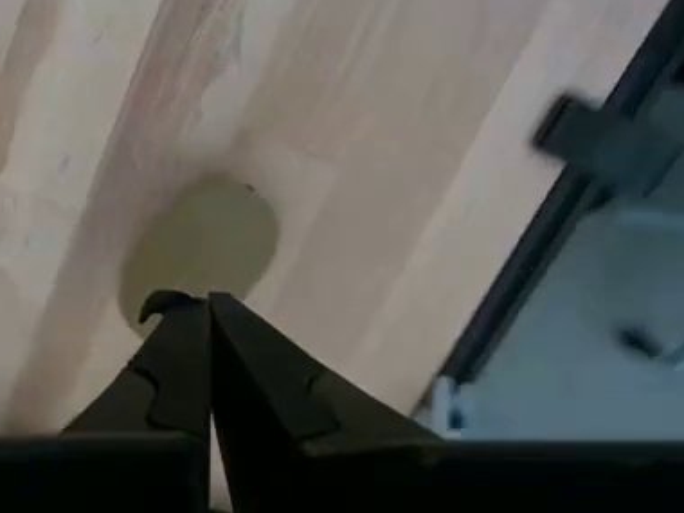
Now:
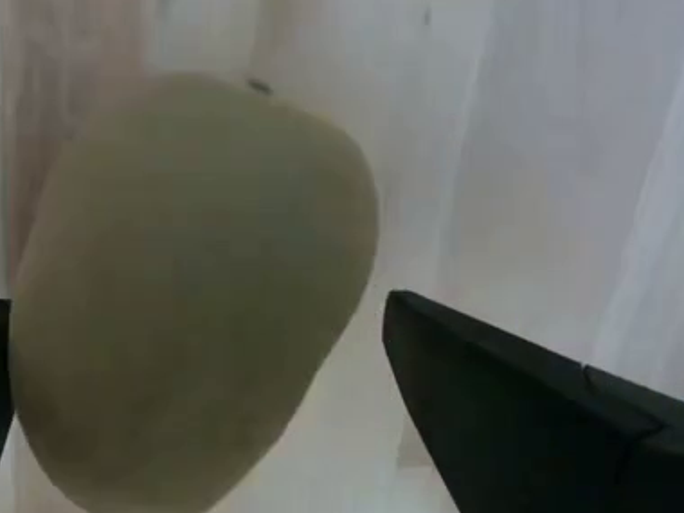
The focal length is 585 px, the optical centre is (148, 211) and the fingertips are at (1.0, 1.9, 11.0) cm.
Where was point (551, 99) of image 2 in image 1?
[356, 225]
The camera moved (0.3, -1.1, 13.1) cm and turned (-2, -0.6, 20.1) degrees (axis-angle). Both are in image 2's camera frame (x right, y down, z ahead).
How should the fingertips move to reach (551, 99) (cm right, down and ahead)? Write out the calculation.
Match in image 1: (356, 225)
Lens distortion: small
Corrected for the turn = (356, 225) rotated by (2, 0.6, -20.1) degrees = (352, 131)
Disparity in x = 352 − 551 = -199 px
Pixels from centre = 352 − 148 = 204 px
Depth = (focal length × move right − pixels from centre × move ahead) ÷ disparity = (585 × 0.3 − 204 × 13.1) ÷ (-199) = (175.5 − 2672.4) ÷ (-199) = -2496.9 ÷ (-199) = 12.5 cm
Right of the camera = (x − centre x) × depth ÷ focal length = (551 − 148) × 12.5 ÷ 585 = 8.6 cm
Down from the camera = (y − centre y) × depth ÷ focal length = (99 − 211) × 12.5 ÷ 585 = -2.4 cm
From the fingertips = (right, down, depth) − fingertips = (8.6, -2.4, 12.5) − (1.0, 1.9, 11.0) = (7.6, -4.3, 1.5) cm
Between the fingers? no
